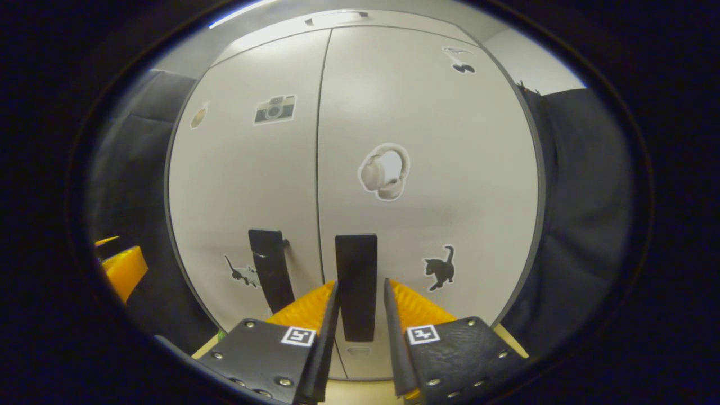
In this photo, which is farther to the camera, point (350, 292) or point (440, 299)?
point (440, 299)

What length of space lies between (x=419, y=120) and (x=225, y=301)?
11.83 inches

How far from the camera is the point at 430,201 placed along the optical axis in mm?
132

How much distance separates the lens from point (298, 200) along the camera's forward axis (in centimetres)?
13.2

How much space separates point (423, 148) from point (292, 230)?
0.126m

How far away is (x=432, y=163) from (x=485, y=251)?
4.21 inches

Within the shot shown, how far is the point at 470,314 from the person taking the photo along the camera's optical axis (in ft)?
0.468

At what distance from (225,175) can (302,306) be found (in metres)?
0.143

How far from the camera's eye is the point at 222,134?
127mm

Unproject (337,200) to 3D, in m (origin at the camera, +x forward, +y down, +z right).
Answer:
(0.132, -0.005, -0.017)

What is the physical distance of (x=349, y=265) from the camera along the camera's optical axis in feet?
0.378

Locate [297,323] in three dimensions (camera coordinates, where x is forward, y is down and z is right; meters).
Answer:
(0.074, 0.071, -0.034)

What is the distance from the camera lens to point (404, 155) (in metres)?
0.129

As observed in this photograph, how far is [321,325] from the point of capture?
73 mm

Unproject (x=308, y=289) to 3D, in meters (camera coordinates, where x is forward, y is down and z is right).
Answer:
(0.138, 0.082, -0.046)

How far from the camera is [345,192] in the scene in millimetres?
132

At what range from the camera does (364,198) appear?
0.132 meters

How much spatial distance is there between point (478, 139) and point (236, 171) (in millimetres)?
220

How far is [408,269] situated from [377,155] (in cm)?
10.6
